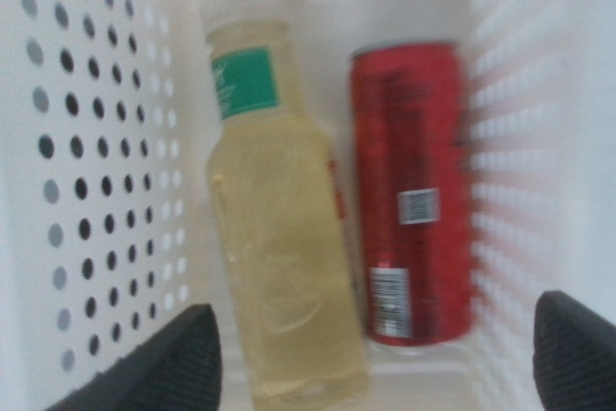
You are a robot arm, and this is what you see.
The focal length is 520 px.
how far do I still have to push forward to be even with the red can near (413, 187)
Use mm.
117 mm
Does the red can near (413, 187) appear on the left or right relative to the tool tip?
right
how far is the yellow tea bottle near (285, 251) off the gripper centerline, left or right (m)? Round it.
left: 0.04 m
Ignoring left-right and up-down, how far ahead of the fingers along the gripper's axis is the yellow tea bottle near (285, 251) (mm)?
99 mm
